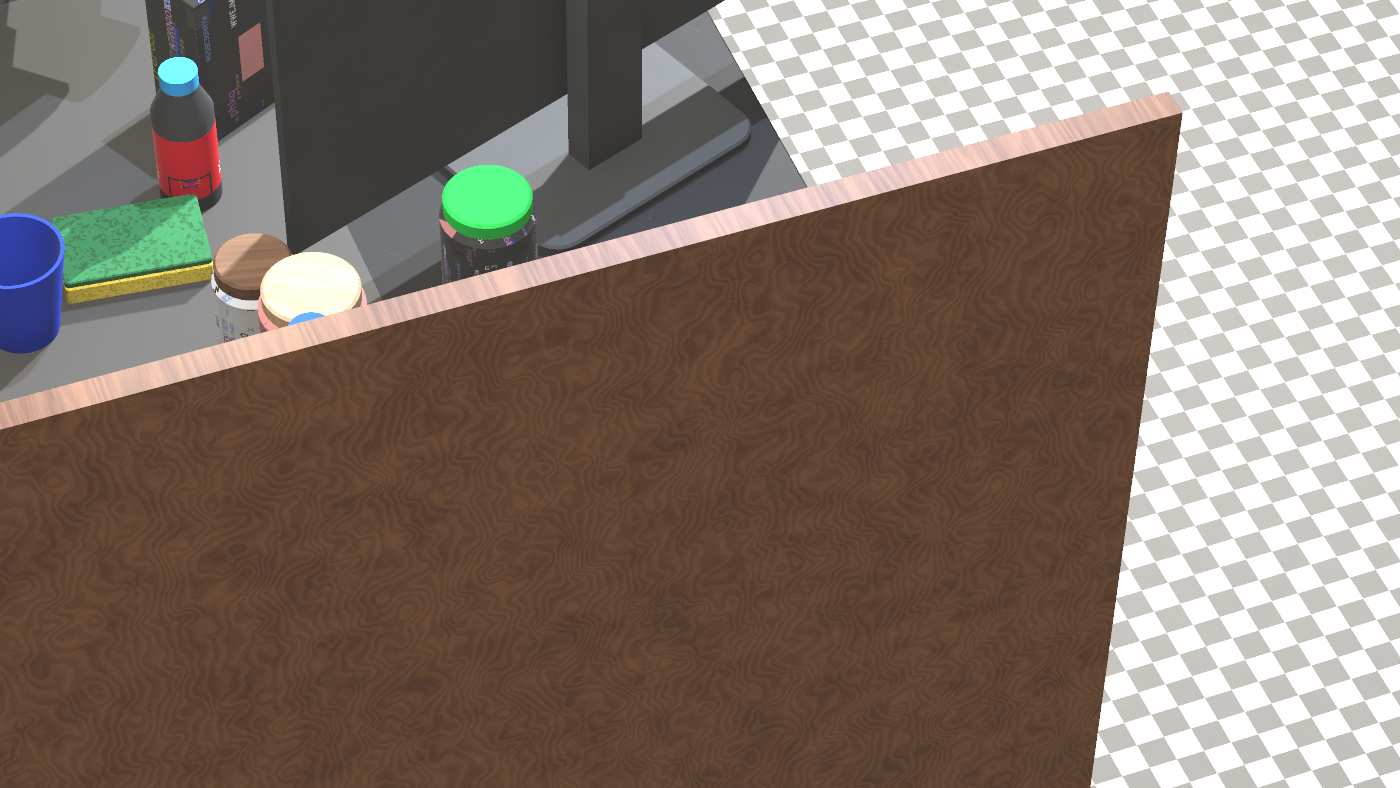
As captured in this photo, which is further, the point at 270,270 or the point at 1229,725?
the point at 1229,725

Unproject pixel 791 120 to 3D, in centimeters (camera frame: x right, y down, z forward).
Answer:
(10.3, -30.9, 467.0)

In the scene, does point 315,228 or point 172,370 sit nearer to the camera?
point 172,370

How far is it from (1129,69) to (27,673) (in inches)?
97.31

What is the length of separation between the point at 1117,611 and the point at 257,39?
4.313 feet

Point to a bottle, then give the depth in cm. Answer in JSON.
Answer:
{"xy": [185, 135], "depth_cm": 317.1}

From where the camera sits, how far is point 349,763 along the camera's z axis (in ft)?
8.78

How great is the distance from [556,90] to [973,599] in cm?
63.0

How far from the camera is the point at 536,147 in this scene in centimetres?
327.5

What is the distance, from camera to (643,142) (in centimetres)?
328.1

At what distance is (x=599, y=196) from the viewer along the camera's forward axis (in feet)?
10.63

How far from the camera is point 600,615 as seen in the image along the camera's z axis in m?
2.66

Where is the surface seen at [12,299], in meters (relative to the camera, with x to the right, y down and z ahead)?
(-0.511, -0.070, 3.075)

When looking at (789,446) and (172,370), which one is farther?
(789,446)

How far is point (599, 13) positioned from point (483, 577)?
0.69 m

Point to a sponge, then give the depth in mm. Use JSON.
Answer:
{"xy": [134, 248], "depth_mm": 3175}

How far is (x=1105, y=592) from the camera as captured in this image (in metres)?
2.85

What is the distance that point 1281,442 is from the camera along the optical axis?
14.282 ft

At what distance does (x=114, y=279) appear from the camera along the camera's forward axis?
315.8 centimetres
